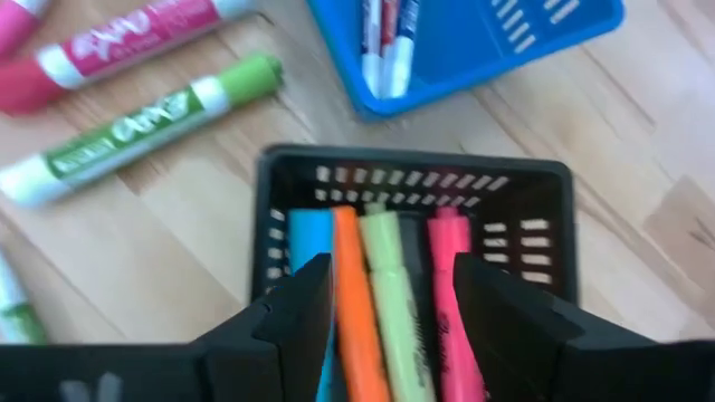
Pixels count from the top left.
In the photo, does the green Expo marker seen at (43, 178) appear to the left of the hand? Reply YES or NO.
YES.
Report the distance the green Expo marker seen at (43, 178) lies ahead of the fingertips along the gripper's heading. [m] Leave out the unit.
0.044
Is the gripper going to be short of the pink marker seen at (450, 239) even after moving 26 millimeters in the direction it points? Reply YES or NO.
YES.
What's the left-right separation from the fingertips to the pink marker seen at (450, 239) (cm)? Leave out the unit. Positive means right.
3.1
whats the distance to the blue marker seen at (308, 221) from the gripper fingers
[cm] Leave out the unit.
4.1
